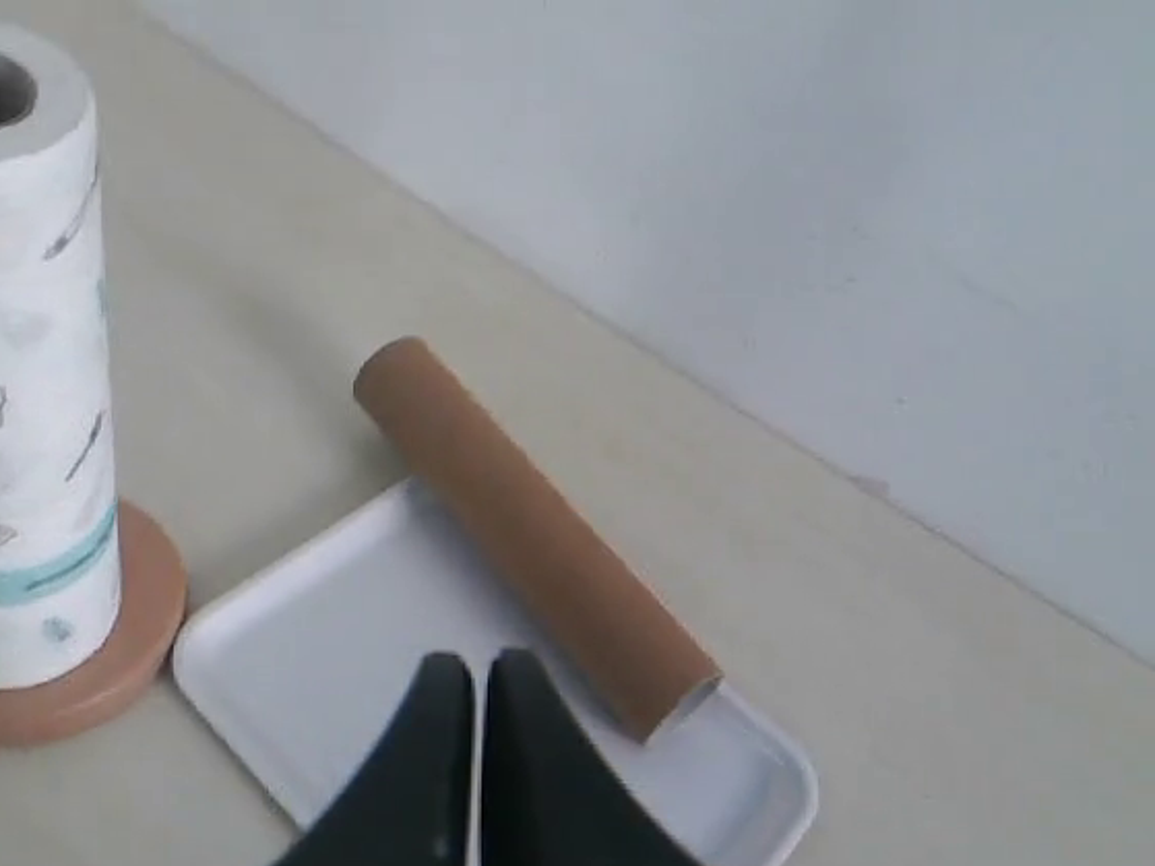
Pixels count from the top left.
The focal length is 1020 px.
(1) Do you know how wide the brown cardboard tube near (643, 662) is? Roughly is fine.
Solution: 5 cm
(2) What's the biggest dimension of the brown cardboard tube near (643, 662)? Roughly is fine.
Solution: 24 cm
